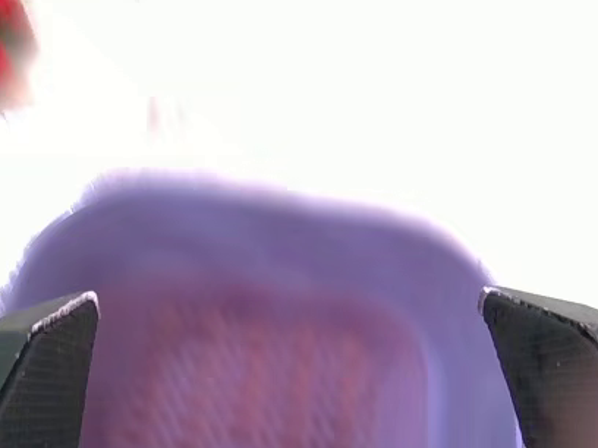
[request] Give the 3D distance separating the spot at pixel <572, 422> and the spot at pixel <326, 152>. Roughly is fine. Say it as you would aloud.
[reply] Twenty centimetres
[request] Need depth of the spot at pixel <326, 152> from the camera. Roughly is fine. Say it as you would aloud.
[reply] Twenty-six centimetres
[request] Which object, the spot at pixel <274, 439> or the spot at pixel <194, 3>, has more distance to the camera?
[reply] The spot at pixel <194, 3>
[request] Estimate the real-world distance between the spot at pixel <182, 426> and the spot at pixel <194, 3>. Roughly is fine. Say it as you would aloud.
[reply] Twenty-one centimetres
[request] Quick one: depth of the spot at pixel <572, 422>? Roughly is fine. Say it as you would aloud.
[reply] Eight centimetres
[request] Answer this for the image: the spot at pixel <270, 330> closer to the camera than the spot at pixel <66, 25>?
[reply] Yes
